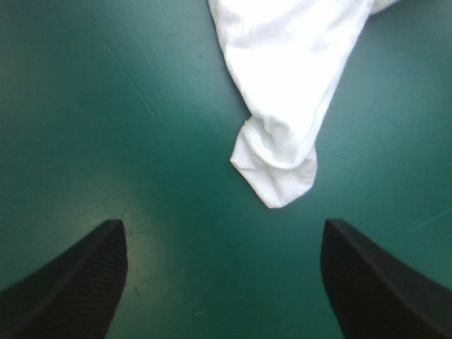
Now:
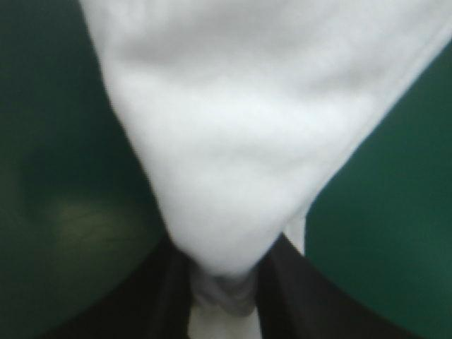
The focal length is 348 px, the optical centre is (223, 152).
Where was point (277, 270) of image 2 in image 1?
on the gripper
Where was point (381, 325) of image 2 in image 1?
on the gripper
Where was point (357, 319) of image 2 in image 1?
on the gripper
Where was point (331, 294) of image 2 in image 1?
on the gripper
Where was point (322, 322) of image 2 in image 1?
on the gripper
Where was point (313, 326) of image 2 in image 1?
on the gripper
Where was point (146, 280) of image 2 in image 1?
on the gripper
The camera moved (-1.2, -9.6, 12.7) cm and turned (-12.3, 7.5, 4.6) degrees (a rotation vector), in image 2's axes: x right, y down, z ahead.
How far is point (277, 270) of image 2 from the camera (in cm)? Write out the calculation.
Match in image 1: it moves with the camera, so can't triangulate
Depth: about 8.4 cm
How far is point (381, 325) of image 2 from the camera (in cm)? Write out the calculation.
Match in image 1: it moves with the camera, so can't triangulate
Depth: about 6.2 cm
